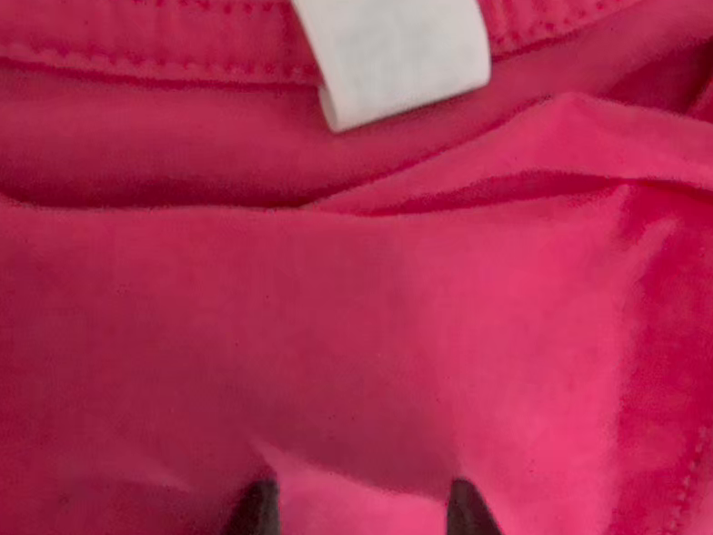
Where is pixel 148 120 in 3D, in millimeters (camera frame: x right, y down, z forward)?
(-28, -19, 82)

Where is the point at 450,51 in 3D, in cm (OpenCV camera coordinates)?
(1.4, -3.1, 9.0)

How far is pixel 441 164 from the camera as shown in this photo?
0.316ft

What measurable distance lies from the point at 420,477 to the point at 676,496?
0.059 metres

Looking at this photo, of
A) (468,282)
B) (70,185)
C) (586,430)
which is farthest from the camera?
(586,430)

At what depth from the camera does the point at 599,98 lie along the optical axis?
4.17 inches

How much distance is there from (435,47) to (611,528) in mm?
98

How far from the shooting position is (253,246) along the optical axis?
0.089 meters

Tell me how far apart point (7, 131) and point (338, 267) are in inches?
1.89

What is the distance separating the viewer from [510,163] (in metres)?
0.099

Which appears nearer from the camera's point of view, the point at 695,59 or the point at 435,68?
the point at 435,68

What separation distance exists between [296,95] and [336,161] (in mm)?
11

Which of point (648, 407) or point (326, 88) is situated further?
point (648, 407)

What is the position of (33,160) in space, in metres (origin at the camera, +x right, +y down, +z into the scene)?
(-0.042, -0.013, 0.078)

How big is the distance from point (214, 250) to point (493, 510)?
67 millimetres

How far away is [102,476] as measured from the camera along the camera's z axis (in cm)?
8.8

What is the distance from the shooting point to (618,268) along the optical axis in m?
0.117

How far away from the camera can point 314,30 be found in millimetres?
84

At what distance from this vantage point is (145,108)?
0.082 metres

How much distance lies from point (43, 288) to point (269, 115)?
0.120ft

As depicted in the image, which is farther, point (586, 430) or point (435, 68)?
point (586, 430)

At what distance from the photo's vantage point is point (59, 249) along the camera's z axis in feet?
0.259

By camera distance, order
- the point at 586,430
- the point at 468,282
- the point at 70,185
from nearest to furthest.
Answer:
the point at 70,185, the point at 468,282, the point at 586,430
